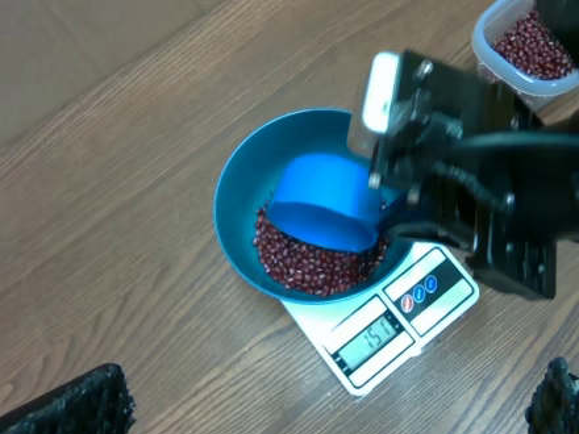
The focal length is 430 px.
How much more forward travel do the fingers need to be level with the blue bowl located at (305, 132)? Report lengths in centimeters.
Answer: 31.4
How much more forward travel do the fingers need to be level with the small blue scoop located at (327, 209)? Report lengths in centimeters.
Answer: 19.8
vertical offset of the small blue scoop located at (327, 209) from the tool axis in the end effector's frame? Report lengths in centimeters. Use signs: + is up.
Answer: -3.9
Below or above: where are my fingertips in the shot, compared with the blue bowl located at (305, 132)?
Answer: Below
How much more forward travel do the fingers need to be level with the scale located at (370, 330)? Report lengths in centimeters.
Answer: 24.0
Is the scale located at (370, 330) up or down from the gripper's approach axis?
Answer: down
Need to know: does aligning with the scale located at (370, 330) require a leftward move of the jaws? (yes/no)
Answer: No
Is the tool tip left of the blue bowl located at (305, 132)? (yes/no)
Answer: No
